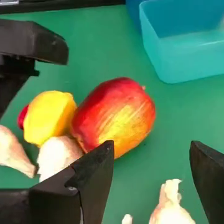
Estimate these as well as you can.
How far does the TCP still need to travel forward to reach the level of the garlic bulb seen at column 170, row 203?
3.8 cm
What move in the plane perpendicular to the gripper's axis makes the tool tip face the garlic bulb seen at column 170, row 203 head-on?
right 1.9 cm / down 7.4 cm
